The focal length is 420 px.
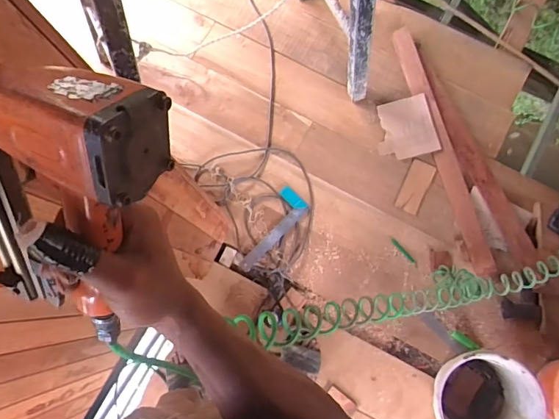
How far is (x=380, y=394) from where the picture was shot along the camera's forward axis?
1260 millimetres

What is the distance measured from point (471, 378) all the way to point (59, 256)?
125.4cm

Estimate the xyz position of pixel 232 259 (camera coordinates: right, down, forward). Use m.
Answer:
(-0.155, 0.166, 1.400)

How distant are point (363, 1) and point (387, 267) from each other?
2.545 feet

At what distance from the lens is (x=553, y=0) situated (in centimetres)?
226.1

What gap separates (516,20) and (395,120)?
47.9 cm

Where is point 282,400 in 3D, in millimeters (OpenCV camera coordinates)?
(3, 161, 356)

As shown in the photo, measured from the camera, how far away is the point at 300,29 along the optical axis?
1469mm

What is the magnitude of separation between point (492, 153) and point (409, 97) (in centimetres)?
31.9

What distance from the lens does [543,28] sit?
230.2 centimetres

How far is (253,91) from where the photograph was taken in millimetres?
1503

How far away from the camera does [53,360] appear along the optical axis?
96.1cm

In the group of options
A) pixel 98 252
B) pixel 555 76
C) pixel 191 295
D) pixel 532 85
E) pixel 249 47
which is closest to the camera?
pixel 98 252

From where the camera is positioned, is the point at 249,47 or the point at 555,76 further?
the point at 249,47

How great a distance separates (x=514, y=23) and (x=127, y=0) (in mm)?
1354

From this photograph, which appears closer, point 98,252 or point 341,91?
point 98,252

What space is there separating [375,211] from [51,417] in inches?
41.81

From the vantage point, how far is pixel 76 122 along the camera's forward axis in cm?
20.9

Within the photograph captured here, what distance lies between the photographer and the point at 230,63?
5.029ft

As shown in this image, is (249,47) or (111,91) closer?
(111,91)

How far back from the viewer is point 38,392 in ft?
3.152

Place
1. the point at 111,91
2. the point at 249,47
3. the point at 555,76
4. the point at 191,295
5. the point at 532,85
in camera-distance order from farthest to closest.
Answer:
the point at 532,85 > the point at 249,47 > the point at 555,76 > the point at 191,295 > the point at 111,91

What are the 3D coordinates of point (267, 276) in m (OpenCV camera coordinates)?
(-0.038, 0.220, 1.381)
